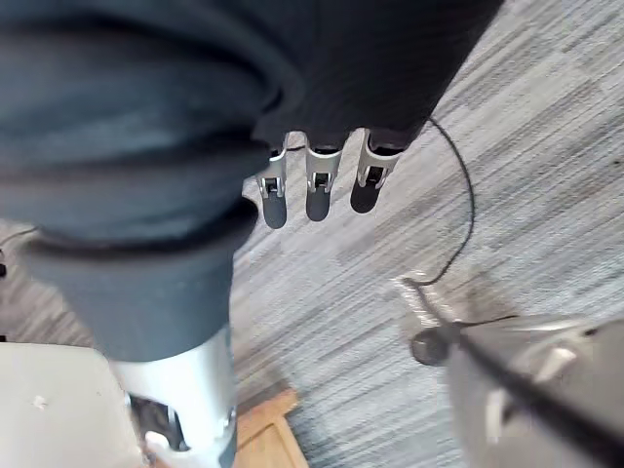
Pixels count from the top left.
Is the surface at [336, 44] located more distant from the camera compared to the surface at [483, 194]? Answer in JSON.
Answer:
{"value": false}
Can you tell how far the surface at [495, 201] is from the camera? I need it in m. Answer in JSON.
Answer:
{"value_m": 0.508}
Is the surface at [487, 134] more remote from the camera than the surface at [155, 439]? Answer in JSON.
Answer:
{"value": true}
